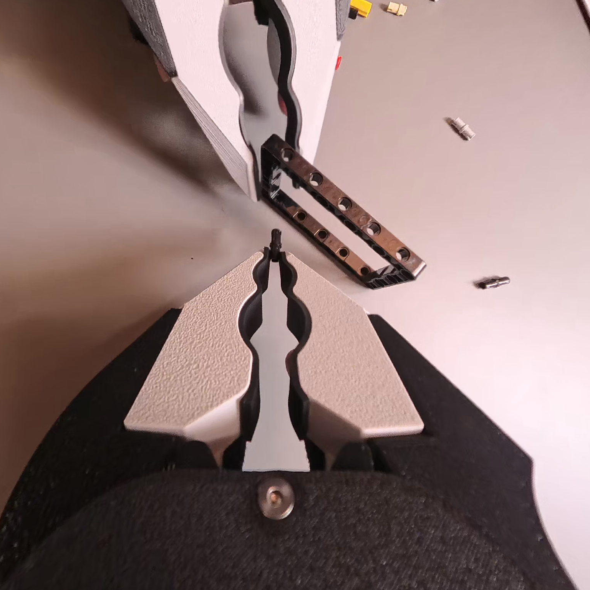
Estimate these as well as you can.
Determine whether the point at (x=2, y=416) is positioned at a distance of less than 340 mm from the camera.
yes
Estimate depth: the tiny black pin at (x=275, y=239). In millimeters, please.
145 mm
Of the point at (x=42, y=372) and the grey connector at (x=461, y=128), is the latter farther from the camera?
yes
